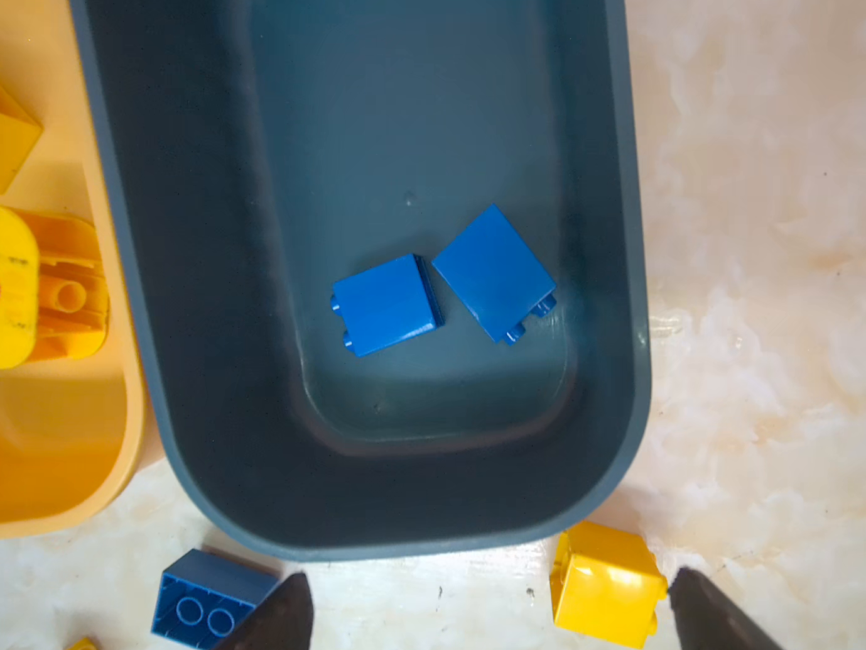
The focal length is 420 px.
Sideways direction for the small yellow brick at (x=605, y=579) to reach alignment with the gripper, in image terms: left.
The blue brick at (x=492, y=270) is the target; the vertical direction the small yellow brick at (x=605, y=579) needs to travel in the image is up.
